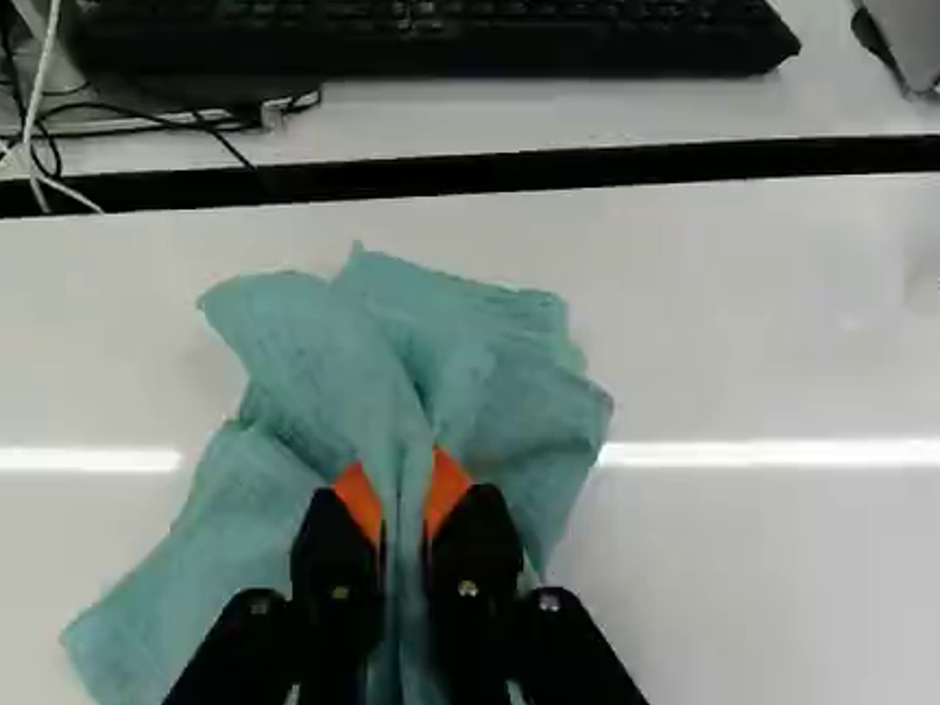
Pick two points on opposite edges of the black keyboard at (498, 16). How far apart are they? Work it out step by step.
Physical span ≈ 43.8 cm
Edge pixels: (83, 19), (777, 15)
Span in pixels = sqrt((777 - 83)^2 + (19 - 15)^2) = 694 px
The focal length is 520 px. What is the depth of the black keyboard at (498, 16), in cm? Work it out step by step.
Distance from the camera = focal length * physical span / span in pixels = 520 * 43.8 / 694 = 32.8 cm
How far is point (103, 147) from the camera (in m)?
0.320
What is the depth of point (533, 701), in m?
0.120
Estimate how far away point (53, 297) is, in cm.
27.0
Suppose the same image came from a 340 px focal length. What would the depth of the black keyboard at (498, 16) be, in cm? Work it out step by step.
Distance from the camera = focal length * physical span / span in pixels = 340 * 43.8 / 694 = 21.5 cm
